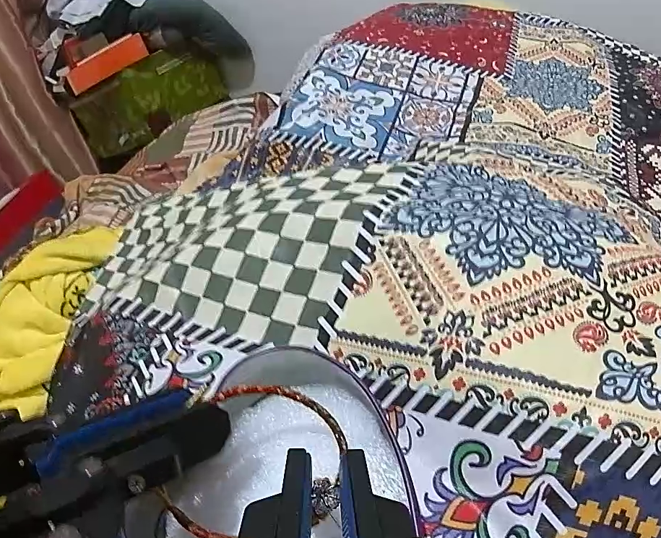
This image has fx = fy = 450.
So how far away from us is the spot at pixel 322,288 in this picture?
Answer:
21 cm
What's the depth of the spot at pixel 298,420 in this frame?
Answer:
15 cm
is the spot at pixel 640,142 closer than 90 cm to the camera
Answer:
yes
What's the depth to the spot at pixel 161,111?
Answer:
116 cm
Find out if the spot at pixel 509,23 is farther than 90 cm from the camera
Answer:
no
